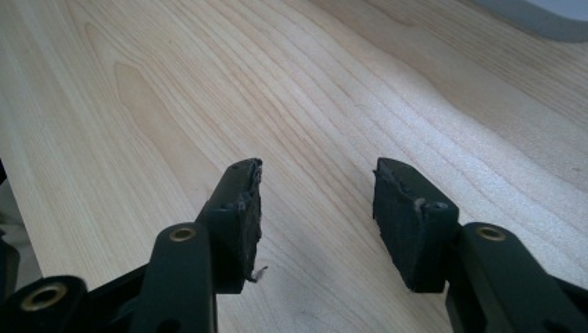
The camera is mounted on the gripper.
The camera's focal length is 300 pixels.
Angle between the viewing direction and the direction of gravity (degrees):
25
